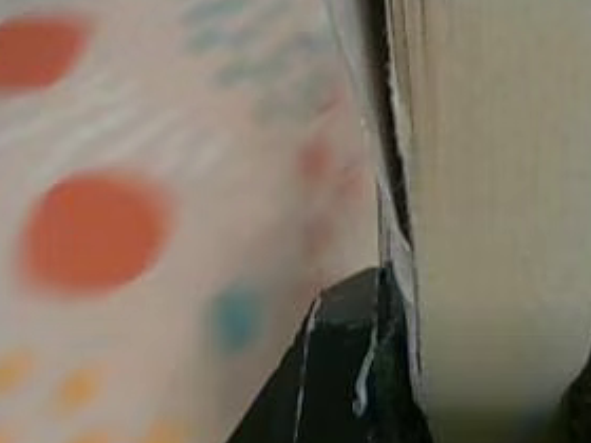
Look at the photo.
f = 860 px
farther item, the spot at (442, 340) vs the spot at (182, 287) = The spot at (182, 287).
the spot at (66, 258) compared to the spot at (556, 431), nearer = The spot at (556, 431).
d(the spot at (575, 376), the spot at (66, 258)) = 29.5 centimeters.
the spot at (575, 376) vs the spot at (275, 325) nearer camera = The spot at (575, 376).
